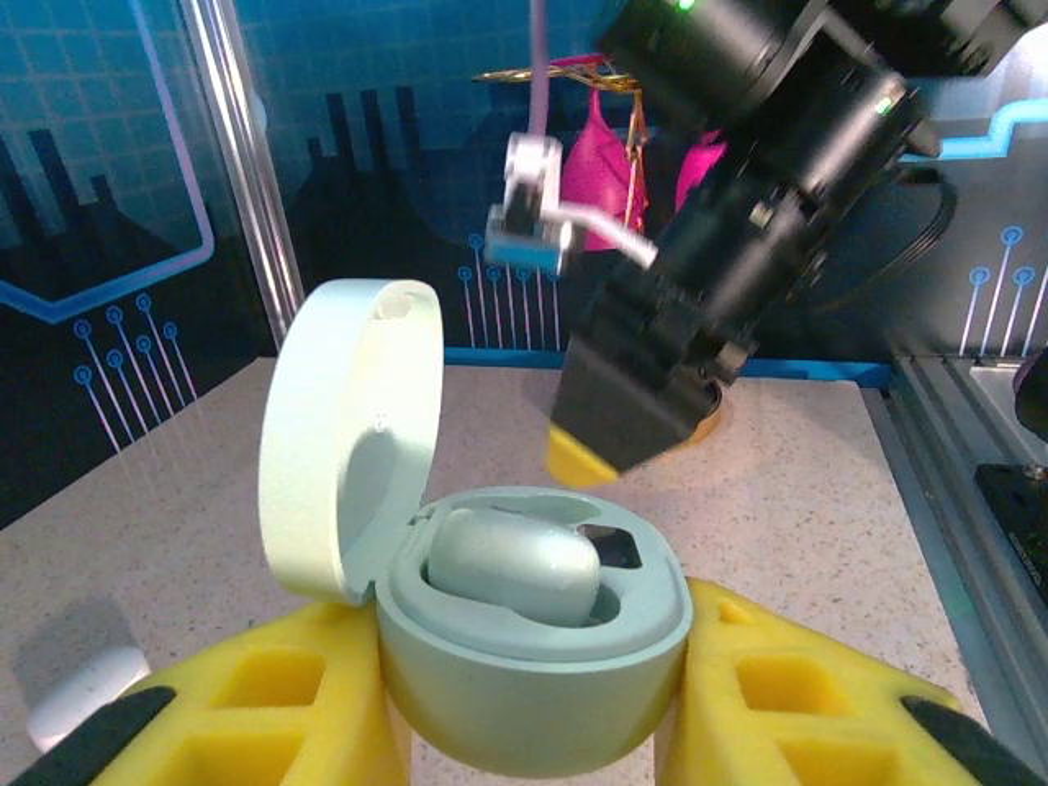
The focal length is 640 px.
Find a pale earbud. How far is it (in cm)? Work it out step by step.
Position in the image: (529, 565)
Endpoints: (435, 537), (599, 588)
Size in pixels = sqrt((599 - 435)^2 + (588 - 537)^2) = 172 px
Physical size ≈ 2.0 cm
Depth = focal length * physical size / size in pixels = 640 * 2.0 / 172 = 7.4 cm
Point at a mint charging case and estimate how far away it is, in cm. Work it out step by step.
Position in the image: (518, 696)
Endpoints: (280, 356), (641, 743)
Size in pixels = sqrt((641 - 280)^2 + (743 - 356)^2) = 529 px
Physical size ≈ 5.6 cm
Depth = focal length * physical size / size in pixels = 640 * 5.6 / 529 = 6.8 cm
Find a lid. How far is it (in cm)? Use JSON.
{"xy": [365, 483], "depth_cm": 8.8}
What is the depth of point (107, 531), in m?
0.514
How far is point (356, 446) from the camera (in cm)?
8.8
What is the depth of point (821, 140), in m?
0.232
